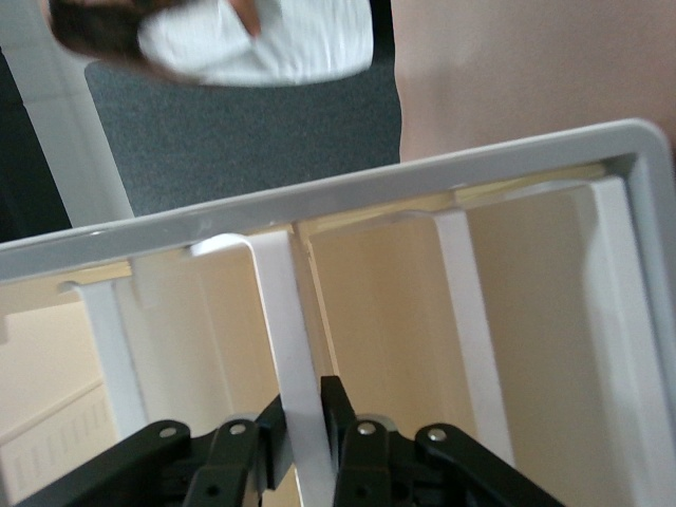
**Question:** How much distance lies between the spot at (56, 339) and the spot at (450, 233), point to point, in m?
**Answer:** 0.194 m

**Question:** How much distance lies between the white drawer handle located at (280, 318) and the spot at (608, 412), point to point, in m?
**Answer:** 0.163 m

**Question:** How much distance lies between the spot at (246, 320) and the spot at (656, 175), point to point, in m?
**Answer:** 0.166 m

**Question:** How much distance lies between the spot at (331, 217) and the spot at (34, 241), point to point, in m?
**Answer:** 0.101 m

